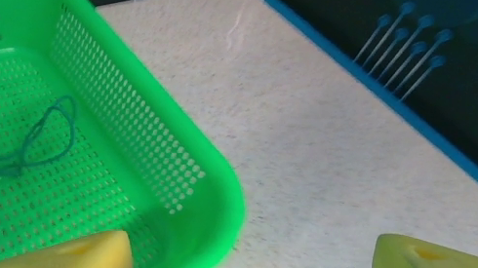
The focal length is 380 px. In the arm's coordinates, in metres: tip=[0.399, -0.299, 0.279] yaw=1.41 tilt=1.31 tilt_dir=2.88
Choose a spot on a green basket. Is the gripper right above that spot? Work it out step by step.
Green basket: at (22, 41)
Where the gripper would land: below the image
Offset right in the image ≈ -0.192 m
Offset up in the image ≈ 0.318 m
Image right, in the arm's axes = (cos(yaw), sin(yaw)) = (cos(1.41), sin(1.41)) = (0.160, 0.987)
Image up, in the arm's axes = (-sin(yaw), cos(yaw)) = (-0.987, 0.160)
Move = offset right * image right + offset up * image up = -0.192 * (0.160, 0.987) + 0.318 * (-0.987, 0.160) = (-0.345, -0.139) m
Target = tip + move = (0.399, -0.299) + (-0.345, -0.139) = (0.054, -0.438) m
Distance to move = sqrt((-0.345)^2 + (-0.139)^2) = 0.372 m
Lined up (within 0.02 m)? 0.372 >= 0.02, so no
